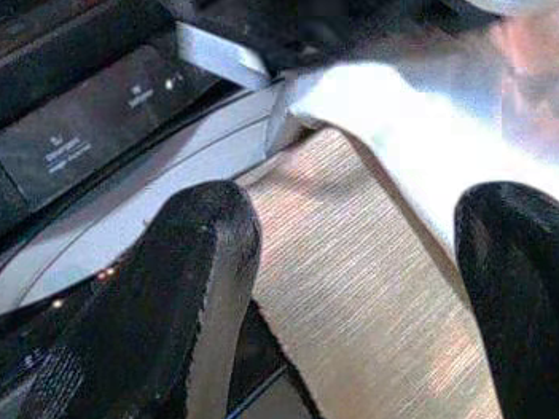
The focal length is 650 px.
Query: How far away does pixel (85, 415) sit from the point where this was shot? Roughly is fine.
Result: about 6 cm
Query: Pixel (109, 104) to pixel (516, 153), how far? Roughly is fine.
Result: about 44 cm
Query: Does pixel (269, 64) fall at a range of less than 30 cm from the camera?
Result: yes
